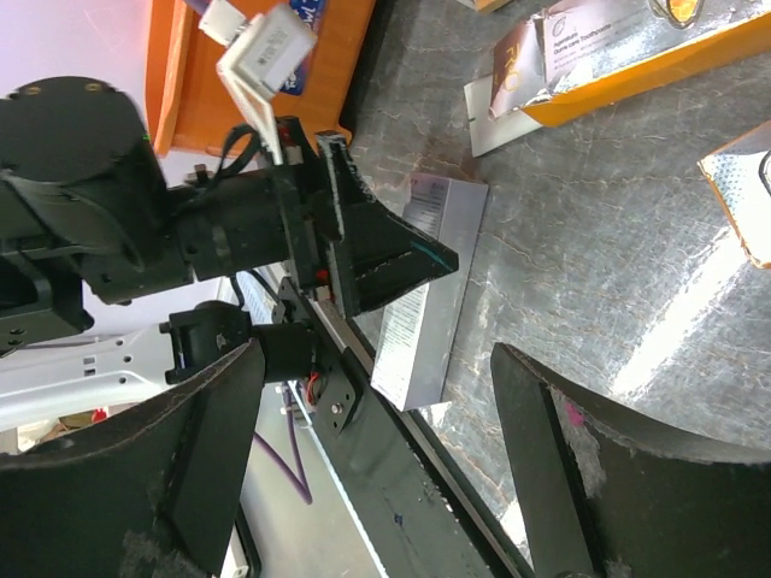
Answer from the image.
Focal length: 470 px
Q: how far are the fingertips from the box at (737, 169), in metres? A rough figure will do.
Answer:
0.15 metres
